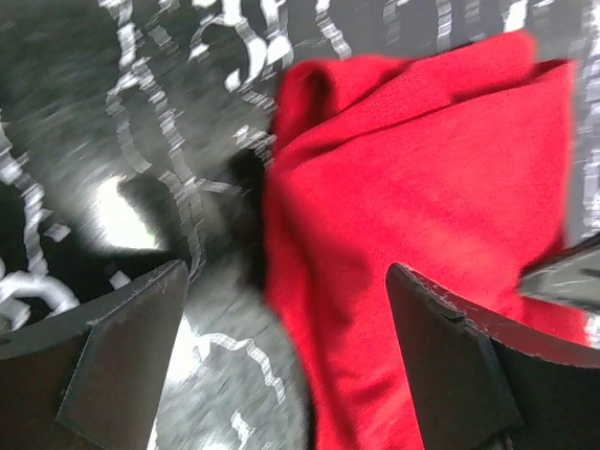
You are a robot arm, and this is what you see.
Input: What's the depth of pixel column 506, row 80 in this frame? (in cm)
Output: Roughly 22.8cm.
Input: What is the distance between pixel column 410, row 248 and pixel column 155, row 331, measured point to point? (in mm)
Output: roughly 120mm
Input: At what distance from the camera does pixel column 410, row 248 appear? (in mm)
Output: Looks like 191mm.
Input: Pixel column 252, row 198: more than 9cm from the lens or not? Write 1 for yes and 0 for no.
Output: 1
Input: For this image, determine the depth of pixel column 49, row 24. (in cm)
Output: Its depth is about 11.8cm.
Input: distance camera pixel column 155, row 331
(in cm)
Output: Maybe 12.0cm.
